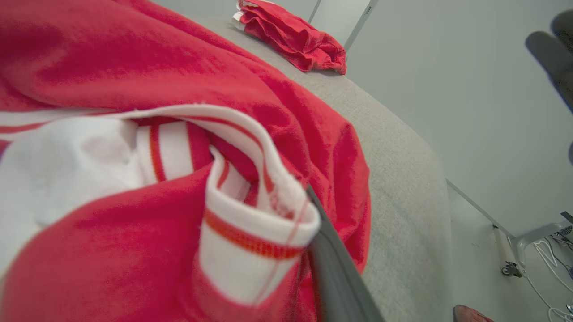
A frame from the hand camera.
point 493,131 or point 487,20 in front: point 487,20
straight-line distance point 472,39 to point 463,167: 0.468 m
farther one between point 463,167 and point 472,39: point 463,167
distance camera to point 443,108: 0.832 m
point 513,94 z distance from camera: 0.719 m
distance point 443,108 to point 493,131: 0.197 m
distance camera to point 503,157: 0.796 m
point 503,157 distance from point 513,94: 0.230 m
